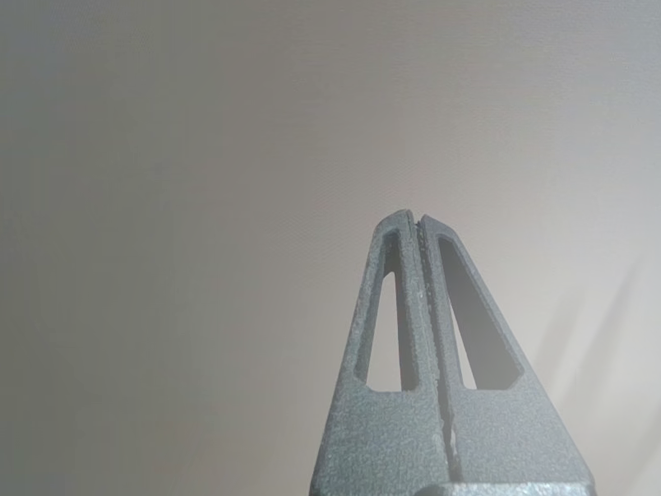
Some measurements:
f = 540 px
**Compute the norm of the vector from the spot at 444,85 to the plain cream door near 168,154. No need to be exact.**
0.22 m

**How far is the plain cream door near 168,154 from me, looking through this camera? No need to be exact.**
0.43 m

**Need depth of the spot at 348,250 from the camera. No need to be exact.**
0.48 m

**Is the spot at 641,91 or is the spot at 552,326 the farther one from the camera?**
The spot at 552,326

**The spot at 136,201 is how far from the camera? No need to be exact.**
0.46 m

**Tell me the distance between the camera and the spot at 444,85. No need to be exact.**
0.39 m

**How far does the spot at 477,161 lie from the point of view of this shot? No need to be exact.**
0.43 m

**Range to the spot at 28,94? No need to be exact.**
0.41 m

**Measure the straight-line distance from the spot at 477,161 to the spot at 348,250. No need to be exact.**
0.14 m

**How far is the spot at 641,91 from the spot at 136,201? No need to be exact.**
0.41 m

